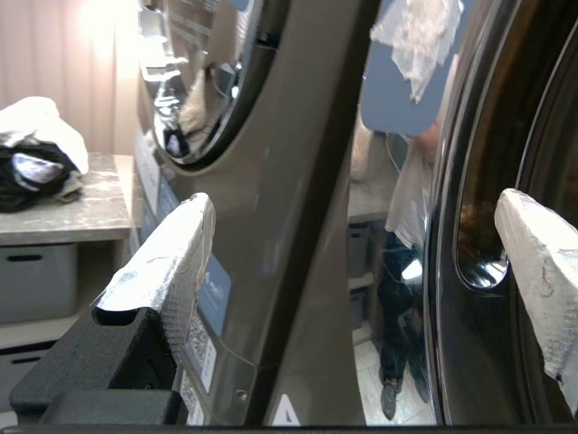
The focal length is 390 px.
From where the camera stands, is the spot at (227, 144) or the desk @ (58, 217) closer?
It's the spot at (227, 144).

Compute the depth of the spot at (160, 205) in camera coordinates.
About 65.7 cm.

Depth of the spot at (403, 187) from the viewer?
It's about 21.6 cm away.

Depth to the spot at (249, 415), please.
Close to 52.1 cm.

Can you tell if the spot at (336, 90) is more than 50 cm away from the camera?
No

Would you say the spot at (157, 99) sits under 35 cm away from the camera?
No

